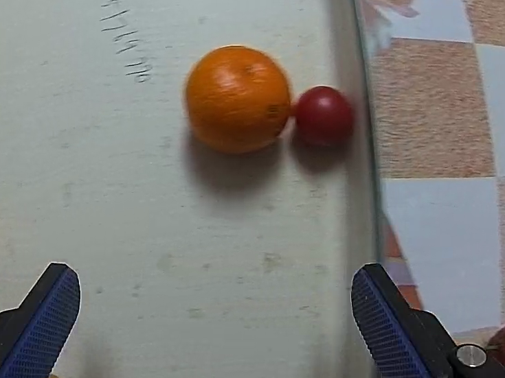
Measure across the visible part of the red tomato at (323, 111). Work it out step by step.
True size ≈ 2.2 cm
Edge pixels: (323, 86), (323, 146)
Size in pixels = 146 − 86 = 60 px
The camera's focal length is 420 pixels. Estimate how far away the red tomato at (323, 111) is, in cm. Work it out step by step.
Distance = focal length × true size / size in pixels = 420 × 2.2 / 60 = 15.4 cm
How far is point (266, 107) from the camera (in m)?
0.139
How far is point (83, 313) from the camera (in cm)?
15.3
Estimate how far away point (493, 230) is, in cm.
15.4
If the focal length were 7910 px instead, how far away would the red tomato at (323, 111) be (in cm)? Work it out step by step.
Distance = focal length × true size / size in pixels = 7910 × 2.2 / 60 = 290.0 cm
